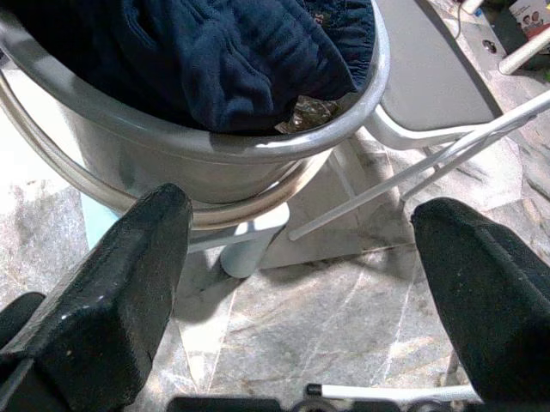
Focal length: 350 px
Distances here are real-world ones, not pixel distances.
measured distance point <255, 295> to point <253, 330>: 76 millimeters.
point <273, 294> ↔ point <233, 112> distance: 697 millimeters.
camera proximity point <255, 295> vs point <354, 33>: Point <354, 33>.
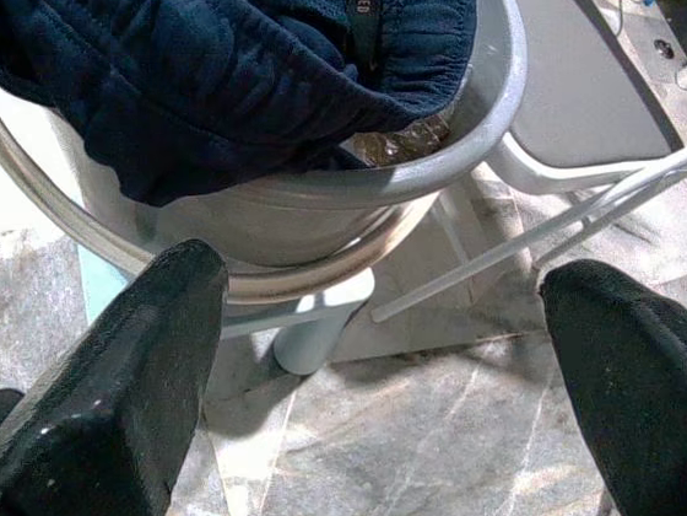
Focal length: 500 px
measured distance point <301, 114> to point <335, 504>: 722 millimeters.
point <203, 369> ↔ point <39, 30> distance: 120 millimeters.
camera proximity point <335, 504> vs point <361, 258>: Point <361, 258>.
